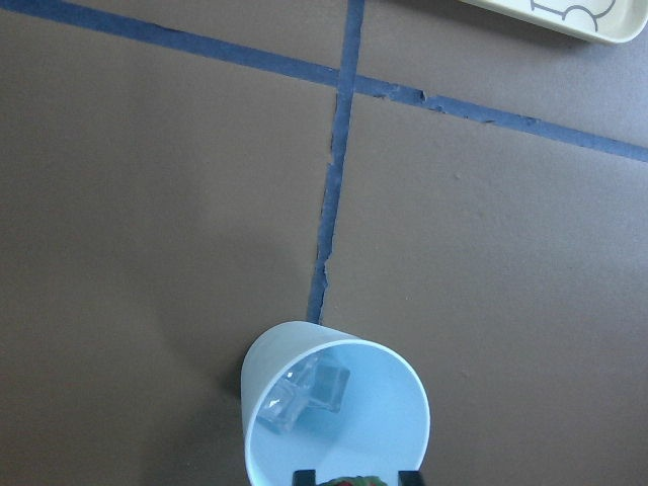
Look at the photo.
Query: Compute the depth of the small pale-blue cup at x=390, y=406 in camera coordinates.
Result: 21.8 cm.
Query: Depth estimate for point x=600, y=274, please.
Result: 33.1 cm.
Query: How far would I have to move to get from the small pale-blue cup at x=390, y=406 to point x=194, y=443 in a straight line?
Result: 10.6 cm.
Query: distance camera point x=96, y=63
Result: 22.1 cm.
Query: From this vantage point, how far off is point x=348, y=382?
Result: 24.9 cm.
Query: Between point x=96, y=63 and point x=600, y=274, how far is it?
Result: 33.8 cm.
